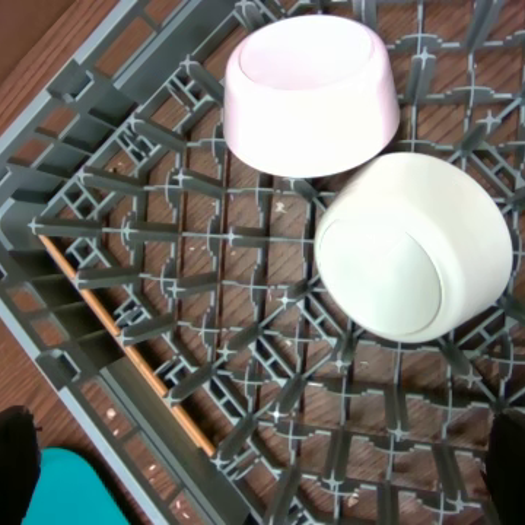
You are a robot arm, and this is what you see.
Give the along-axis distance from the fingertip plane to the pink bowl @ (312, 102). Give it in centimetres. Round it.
approximately 21 centimetres
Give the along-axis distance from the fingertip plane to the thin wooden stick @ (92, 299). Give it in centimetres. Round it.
approximately 28 centimetres
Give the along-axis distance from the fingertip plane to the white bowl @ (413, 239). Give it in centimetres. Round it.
approximately 16 centimetres
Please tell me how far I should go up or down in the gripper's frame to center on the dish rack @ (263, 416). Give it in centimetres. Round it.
21 centimetres down
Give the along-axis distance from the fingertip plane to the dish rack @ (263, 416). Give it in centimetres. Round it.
approximately 23 centimetres
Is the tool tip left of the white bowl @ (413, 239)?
yes
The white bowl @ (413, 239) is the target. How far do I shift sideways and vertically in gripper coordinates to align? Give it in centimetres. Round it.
8 centimetres right / 2 centimetres down
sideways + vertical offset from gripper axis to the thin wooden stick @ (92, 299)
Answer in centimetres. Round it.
15 centimetres left / 13 centimetres down
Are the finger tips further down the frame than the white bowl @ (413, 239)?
yes
